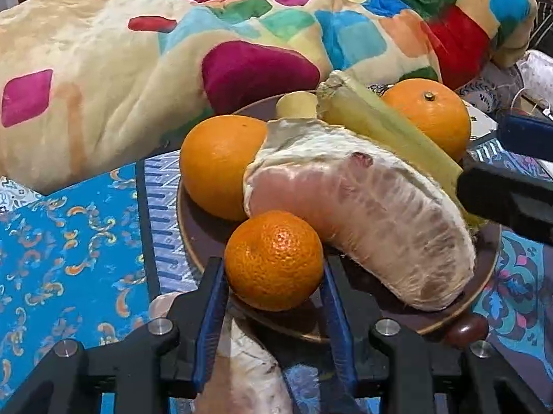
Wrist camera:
Since the brown plate near (206, 233) won't move, the peeled pomelo wedge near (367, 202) must go to the left in the image to meet it.
the brown plate near (206, 233) is the destination; in depth from the camera, the orange near (273, 252) goes farther
compared to the peeled pomelo wedge, the orange near (273, 252) is more to the left in this shot.
